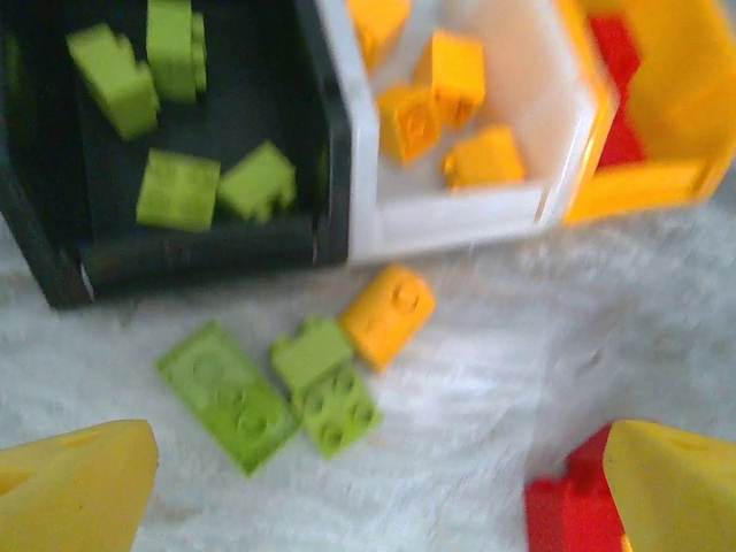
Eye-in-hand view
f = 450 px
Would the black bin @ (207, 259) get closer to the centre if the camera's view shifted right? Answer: no
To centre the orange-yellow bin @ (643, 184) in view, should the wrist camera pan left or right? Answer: right
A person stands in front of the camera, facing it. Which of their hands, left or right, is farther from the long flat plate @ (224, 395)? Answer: left
